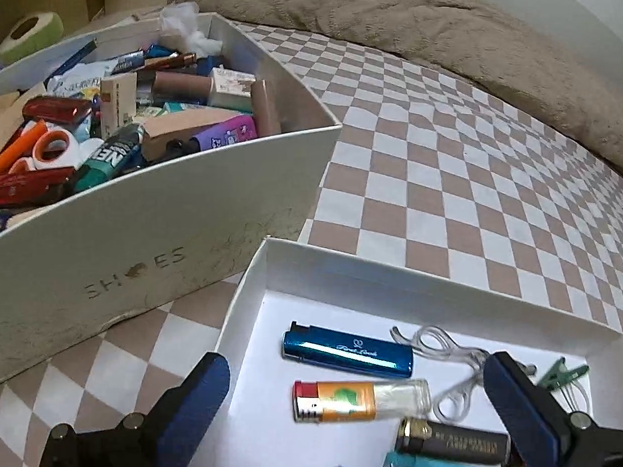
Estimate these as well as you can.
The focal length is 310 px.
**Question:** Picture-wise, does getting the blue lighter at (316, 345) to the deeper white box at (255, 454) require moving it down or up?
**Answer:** down

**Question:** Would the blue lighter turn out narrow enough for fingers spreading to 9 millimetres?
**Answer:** no

